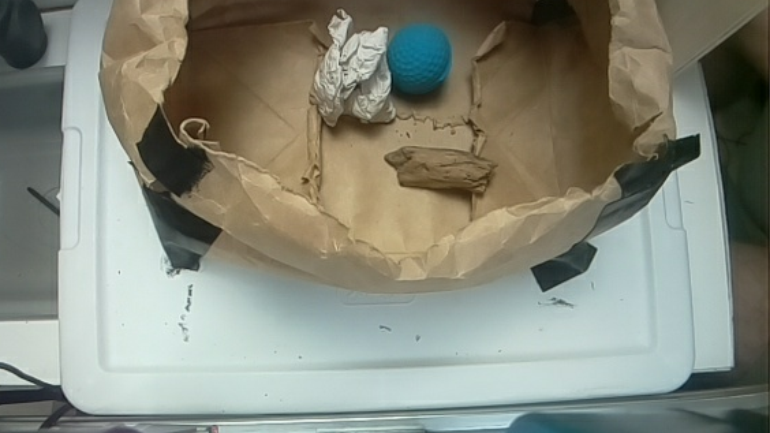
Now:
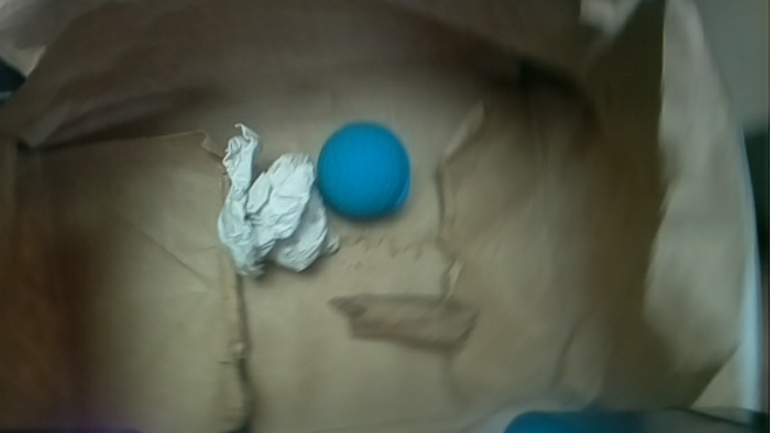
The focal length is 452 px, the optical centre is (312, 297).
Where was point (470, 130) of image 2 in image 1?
[495, 39]
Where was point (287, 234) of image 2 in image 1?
[365, 77]
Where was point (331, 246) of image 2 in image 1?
[390, 111]
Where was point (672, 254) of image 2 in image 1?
[618, 60]
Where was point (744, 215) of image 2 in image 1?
[662, 38]
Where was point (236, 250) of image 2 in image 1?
[327, 88]
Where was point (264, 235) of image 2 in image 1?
[349, 77]
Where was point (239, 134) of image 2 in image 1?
[339, 15]
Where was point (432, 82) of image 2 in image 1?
[470, 15]
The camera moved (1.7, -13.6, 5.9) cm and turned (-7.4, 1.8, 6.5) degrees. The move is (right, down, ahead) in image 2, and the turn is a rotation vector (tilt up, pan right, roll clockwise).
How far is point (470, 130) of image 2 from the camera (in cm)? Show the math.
In image 1: (495, 39)
Lens distortion: too large to triangulate
Depth ~ 19.8 cm
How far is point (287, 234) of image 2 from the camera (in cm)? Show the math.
In image 1: (365, 77)
Lens distortion: small
Corrected for the turn = (365, 77) rotated by (7.4, -1.8, -6.5) degrees = (324, -4)
Shift in y = -4 - 234 = -238 px
Pixels from centre = -4 - 297 = -301 px
Depth = (focal length * move down - pixels from centre * move ahead) / shift = (452 * (-13.6) - (-301) * 5.9) / (-238) = (-6147.2 - (-1775.9)) / (-238) = -4371.3 / (-238) = 18.4 cm
